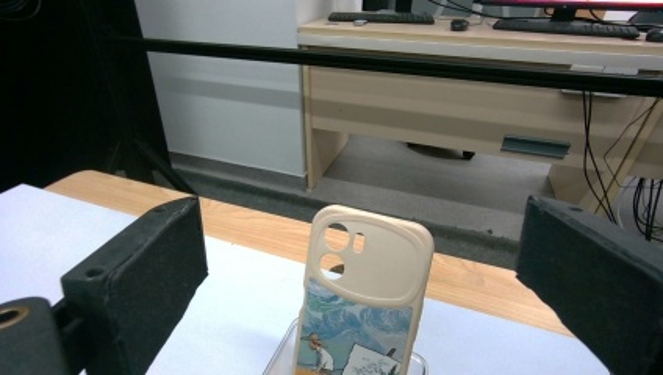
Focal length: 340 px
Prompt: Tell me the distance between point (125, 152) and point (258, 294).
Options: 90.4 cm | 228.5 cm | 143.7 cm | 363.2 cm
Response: 143.7 cm

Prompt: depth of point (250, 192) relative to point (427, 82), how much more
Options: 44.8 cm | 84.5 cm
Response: 44.8 cm

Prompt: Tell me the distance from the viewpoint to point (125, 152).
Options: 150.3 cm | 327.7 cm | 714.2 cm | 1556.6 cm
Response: 150.3 cm

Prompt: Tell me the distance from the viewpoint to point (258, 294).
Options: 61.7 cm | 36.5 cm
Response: 36.5 cm

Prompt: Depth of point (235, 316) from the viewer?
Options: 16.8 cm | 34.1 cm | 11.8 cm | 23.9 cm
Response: 34.1 cm

